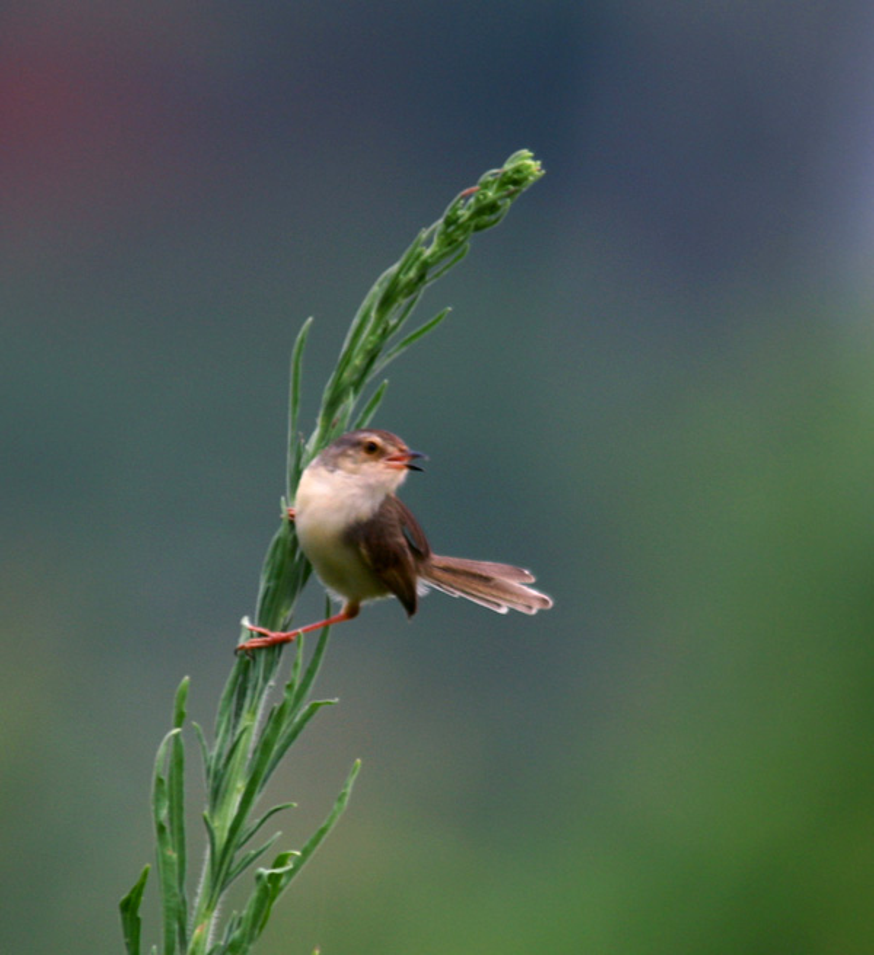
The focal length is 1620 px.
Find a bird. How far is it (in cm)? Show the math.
Pixel: (382, 539)
Edge pixels: (297, 492), (536, 612)
Size in the image = √((536 − 297)² + (612 − 492)²) = 267 px
Real size ≈ 6.9 cm
Distance from the camera = focal length × real size / size in the image = 1620 × 6.9 / 267 = 41.9 cm
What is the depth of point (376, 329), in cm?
28.2
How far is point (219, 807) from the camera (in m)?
0.264
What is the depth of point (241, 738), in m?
0.265
